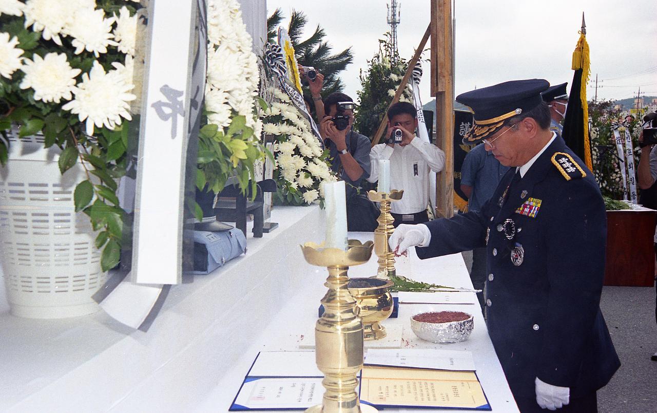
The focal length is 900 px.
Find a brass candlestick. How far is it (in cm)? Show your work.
Pixel: (384, 232)
Opposite edges: (384, 279), (385, 192)
Apparent size = sqrt((385 - 384)^2 + (279 - 192)^2) = 87 px
Actual size: about 28.2 cm
Distance from the camera = focal length * actual size / apparent size = 900 * 28.2 / 87 = 291.7 cm
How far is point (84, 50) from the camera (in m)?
1.713
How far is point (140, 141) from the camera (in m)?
1.717
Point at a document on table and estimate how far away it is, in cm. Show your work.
Pixel: (421, 359)
Opposite edges: (366, 356), (474, 361)
Apparent size = sqrt((474 - 366)^2 + (361 - 356)^2) = 108 px
Actual size: about 27.5 cm
Distance from the camera = focal length * actual size / apparent size = 900 * 27.5 / 108 = 229.2 cm
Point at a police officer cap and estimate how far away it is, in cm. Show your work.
Pixel: (500, 105)
Opposite edges: (463, 136), (546, 80)
Apparent size = sqrt((546 - 463)^2 + (136 - 80)^2) = 100 px
Actual size: about 29.6 cm
Distance from the camera = focal length * actual size / apparent size = 900 * 29.6 / 100 = 266.4 cm
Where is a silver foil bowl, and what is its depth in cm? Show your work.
Pixel: (442, 329)
Opposite edges: (410, 328), (471, 330)
Apparent size = sqrt((471 - 410)^2 + (330 - 328)^2) = 61 px
Actual size: about 16.3 cm
Distance from the camera = focal length * actual size / apparent size = 900 * 16.3 / 61 = 240.5 cm
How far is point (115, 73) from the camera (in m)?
1.705
